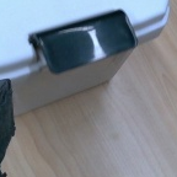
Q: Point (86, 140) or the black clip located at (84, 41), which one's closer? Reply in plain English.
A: Of the black clip located at (84, 41) and point (86, 140), the one in front from the camera's view is the black clip located at (84, 41).
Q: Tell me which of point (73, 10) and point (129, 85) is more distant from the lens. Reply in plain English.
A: Of point (73, 10) and point (129, 85), the more distant from the viewpoint is point (129, 85).
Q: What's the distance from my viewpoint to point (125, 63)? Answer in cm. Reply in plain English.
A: The depth at point (125, 63) is 35.6 cm.
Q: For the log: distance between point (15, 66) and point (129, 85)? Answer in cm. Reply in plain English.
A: From point (15, 66) to point (129, 85) it is 19.1 cm.
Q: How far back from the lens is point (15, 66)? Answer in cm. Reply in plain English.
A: Relative to the camera, point (15, 66) sits at a depth of 18.6 cm.
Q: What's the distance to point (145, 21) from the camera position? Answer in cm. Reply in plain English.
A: From the look of it, point (145, 21) is 21.6 cm from the camera.
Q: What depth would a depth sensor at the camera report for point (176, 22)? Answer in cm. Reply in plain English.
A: The range from the camera to point (176, 22) is 39.9 cm.
